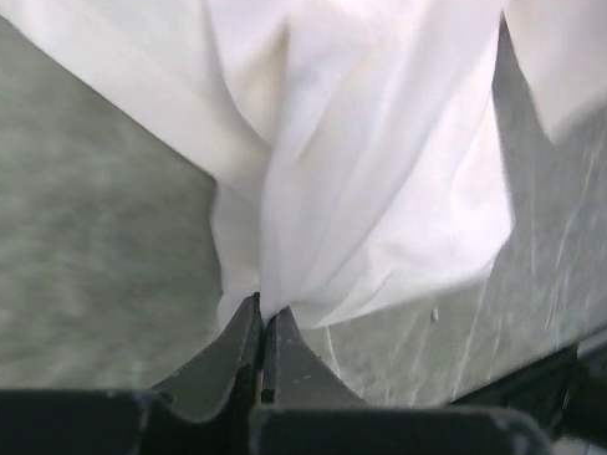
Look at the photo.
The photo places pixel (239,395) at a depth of 76 millimetres.
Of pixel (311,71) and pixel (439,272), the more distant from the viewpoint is pixel (439,272).
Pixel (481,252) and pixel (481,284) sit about 30 millimetres from each other.
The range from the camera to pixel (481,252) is 352 millimetres.
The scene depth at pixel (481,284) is 367 millimetres.
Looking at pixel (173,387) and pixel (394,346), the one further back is pixel (394,346).
